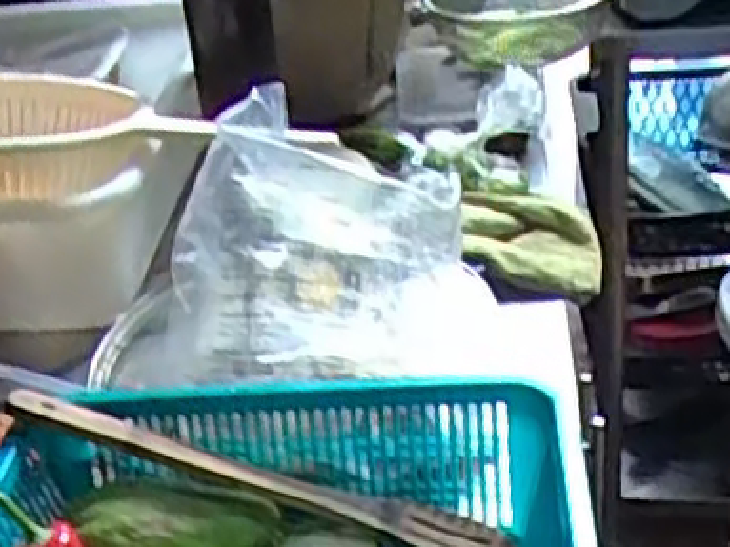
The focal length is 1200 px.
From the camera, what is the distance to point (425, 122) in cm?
105.0

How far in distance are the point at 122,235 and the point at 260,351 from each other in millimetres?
218

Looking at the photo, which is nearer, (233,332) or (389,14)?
(233,332)

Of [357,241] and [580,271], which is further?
[580,271]

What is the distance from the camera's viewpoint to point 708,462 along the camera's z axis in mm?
1798

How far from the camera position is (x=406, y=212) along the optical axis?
740 millimetres

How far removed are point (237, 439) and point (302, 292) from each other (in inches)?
4.91

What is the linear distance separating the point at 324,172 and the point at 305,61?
0.368m

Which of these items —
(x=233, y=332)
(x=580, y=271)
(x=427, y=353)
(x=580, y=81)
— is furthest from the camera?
(x=580, y=81)

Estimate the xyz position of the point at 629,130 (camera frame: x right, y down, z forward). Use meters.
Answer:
(0.410, -0.220, 1.887)

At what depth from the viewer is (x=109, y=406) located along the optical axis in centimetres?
67.3

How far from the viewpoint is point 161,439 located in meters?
0.651

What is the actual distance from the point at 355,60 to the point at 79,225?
0.355 m

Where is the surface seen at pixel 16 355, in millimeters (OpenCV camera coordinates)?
(-264, 62, 906)

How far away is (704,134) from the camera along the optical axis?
5.575 ft

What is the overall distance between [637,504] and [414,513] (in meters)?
1.172

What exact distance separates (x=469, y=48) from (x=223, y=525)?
64.6 cm

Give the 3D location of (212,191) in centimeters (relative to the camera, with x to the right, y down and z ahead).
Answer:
(-9.4, -5.1, 74.7)

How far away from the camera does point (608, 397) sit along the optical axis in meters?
1.858

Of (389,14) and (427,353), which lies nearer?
(427,353)

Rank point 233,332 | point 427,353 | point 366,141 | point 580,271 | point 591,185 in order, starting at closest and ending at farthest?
point 233,332 → point 427,353 → point 580,271 → point 366,141 → point 591,185

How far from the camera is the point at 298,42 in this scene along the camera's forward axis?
105.6 centimetres

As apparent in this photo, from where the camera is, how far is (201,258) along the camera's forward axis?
0.739 m
